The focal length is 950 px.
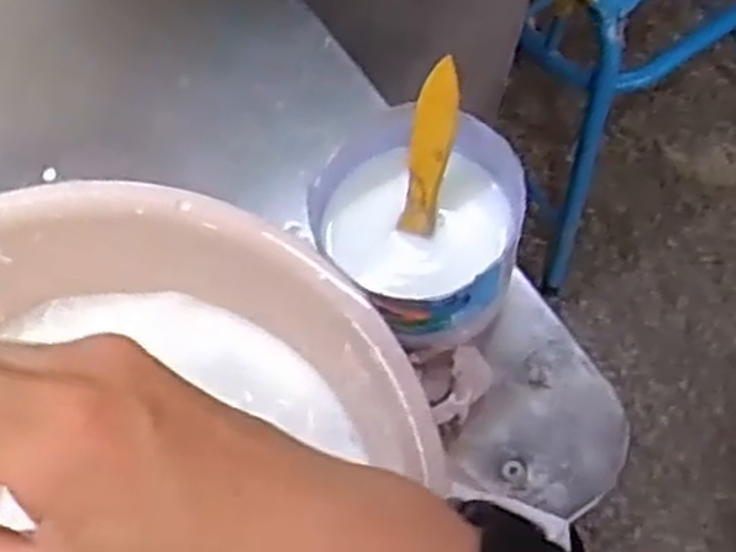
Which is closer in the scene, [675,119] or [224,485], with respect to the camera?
[224,485]

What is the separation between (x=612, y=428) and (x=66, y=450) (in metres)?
0.357

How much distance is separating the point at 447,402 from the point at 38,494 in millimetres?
293

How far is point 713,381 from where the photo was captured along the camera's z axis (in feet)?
4.135

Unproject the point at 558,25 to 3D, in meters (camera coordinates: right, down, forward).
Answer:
(0.189, -0.248, 0.943)

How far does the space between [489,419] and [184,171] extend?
0.241 meters

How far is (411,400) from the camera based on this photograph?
0.402 m

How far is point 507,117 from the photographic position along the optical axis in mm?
1417

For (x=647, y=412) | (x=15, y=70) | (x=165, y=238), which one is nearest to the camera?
(x=165, y=238)

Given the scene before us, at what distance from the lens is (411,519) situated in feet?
0.856

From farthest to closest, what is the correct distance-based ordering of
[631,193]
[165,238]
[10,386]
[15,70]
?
[631,193] > [15,70] > [165,238] > [10,386]

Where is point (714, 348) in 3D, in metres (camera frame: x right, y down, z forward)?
(0.470, 0.098, 1.283)

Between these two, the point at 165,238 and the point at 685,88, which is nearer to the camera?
the point at 165,238

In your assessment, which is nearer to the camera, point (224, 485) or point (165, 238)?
point (224, 485)

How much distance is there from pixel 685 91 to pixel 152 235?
3.760 ft

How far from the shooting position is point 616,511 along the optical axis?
125.2cm

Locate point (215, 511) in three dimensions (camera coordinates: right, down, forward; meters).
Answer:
(-0.037, 0.057, 0.233)

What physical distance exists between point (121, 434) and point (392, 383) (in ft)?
0.648

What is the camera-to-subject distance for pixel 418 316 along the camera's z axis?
0.459 meters

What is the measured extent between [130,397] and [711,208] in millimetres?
1269

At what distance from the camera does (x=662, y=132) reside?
4.587 feet

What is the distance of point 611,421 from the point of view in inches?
20.12

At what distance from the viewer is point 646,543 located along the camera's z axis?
120.7cm
